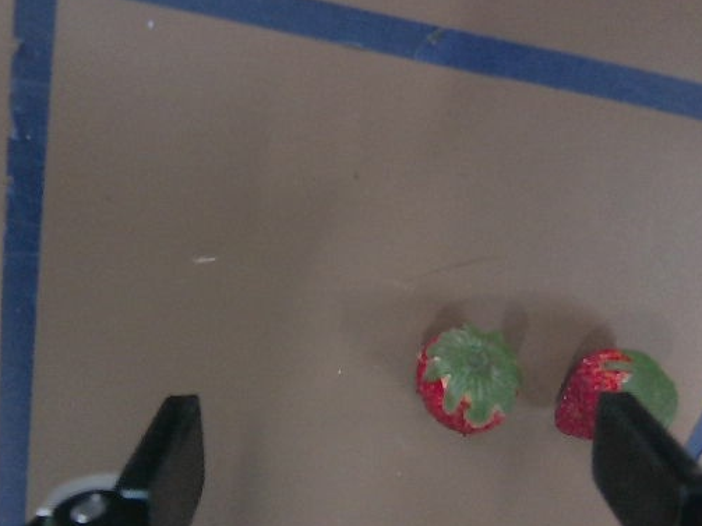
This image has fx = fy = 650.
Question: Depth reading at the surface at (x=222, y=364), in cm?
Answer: 20.7

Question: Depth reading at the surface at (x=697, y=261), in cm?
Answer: 21.1

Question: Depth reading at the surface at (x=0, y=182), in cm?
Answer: 17.6

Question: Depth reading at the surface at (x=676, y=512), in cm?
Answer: 10.8

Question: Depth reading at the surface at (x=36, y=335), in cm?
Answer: 19.6

